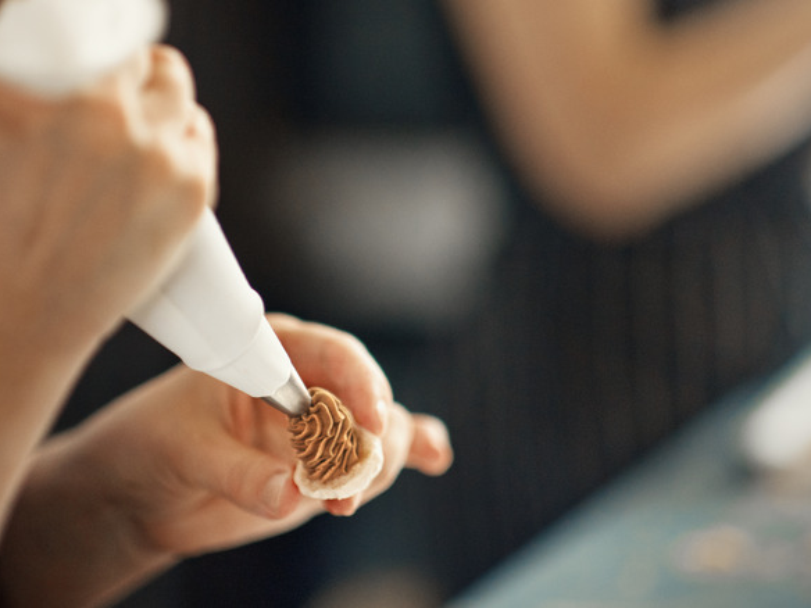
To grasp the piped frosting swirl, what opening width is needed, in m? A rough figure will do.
0.02m
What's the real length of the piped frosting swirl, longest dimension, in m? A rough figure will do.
0.03m
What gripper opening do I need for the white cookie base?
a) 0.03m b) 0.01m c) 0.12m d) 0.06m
a) 0.03m
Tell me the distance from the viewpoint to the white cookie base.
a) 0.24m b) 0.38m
b) 0.38m
